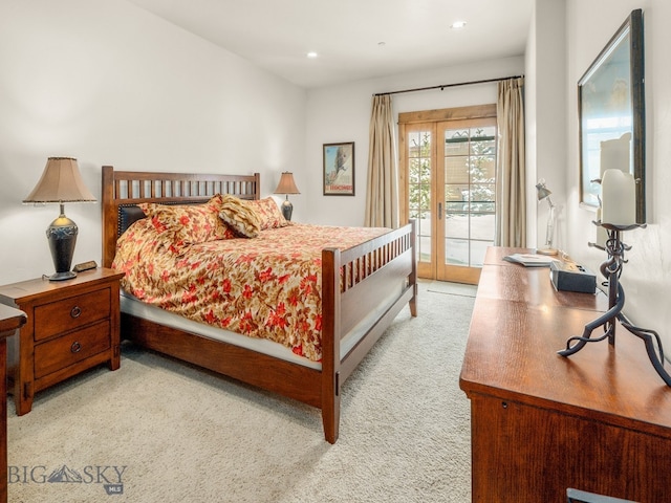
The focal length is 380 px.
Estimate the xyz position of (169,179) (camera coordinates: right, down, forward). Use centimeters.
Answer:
(-151, -65, 342)

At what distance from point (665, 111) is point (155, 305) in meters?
2.78

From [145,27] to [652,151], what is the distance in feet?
12.1

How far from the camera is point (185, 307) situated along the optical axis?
2398 millimetres

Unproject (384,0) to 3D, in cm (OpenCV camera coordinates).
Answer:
(40, -208, 311)

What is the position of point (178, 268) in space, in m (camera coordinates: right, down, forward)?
(-1.03, 0.11, 2.46)

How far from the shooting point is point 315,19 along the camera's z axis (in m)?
3.44

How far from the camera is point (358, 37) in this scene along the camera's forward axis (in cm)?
383

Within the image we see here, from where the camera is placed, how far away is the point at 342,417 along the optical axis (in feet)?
6.79

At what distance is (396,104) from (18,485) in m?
5.06

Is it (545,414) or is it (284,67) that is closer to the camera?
(545,414)

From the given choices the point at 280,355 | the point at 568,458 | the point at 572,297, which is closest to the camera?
the point at 568,458

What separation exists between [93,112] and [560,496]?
351 centimetres

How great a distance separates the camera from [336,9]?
3.27 metres

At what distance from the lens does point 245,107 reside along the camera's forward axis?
14.5ft

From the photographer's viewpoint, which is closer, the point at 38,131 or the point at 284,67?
the point at 38,131

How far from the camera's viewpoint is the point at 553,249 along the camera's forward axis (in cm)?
260

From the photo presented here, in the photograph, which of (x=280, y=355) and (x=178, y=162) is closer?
(x=280, y=355)

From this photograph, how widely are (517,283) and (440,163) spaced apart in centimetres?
344

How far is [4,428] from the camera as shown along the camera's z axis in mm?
1073

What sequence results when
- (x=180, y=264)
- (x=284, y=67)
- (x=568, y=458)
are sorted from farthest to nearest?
(x=284, y=67) → (x=180, y=264) → (x=568, y=458)

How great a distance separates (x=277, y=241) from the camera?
2965 mm

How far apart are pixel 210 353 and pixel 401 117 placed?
3988 mm
